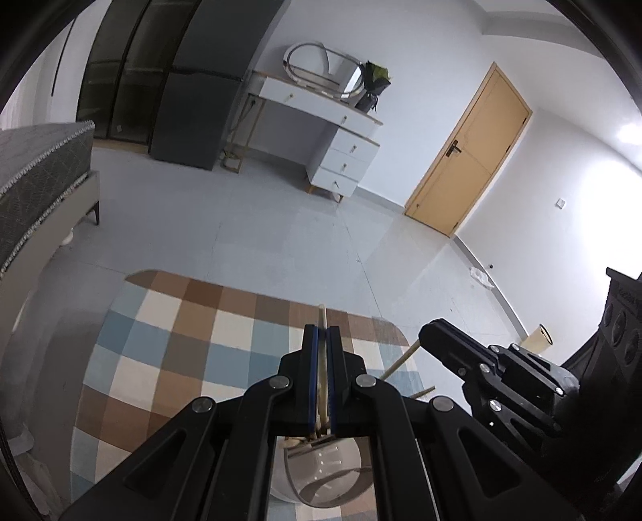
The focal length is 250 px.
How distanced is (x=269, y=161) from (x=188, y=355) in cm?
196.5

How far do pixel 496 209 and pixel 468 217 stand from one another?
0.427m

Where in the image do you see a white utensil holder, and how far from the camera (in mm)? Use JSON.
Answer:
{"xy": [321, 473], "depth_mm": 177}

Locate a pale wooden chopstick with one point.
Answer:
[322,316]

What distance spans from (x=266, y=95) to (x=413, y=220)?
202.9 centimetres

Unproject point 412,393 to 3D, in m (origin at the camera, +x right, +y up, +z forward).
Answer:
(0.181, -0.236, 0.421)

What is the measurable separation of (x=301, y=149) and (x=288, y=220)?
943 mm

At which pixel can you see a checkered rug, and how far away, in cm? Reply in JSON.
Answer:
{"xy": [181, 341], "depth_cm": 31.1}

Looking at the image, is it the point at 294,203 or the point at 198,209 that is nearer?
the point at 198,209

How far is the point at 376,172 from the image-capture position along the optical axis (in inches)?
86.51

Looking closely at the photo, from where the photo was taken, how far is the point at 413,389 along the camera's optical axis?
428 mm

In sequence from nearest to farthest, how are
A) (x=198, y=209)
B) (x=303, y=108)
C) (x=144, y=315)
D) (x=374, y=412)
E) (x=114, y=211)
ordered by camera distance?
(x=374, y=412)
(x=144, y=315)
(x=114, y=211)
(x=198, y=209)
(x=303, y=108)

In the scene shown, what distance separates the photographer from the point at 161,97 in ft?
3.184

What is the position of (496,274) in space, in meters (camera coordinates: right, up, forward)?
(1.991, -0.016, 2.271)

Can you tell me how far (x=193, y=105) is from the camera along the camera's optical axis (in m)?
1.080

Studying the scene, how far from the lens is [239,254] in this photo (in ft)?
3.337

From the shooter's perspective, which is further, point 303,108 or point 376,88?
point 376,88

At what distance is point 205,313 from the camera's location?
36.4cm

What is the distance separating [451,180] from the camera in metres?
2.333

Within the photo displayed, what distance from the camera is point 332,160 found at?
1.599m
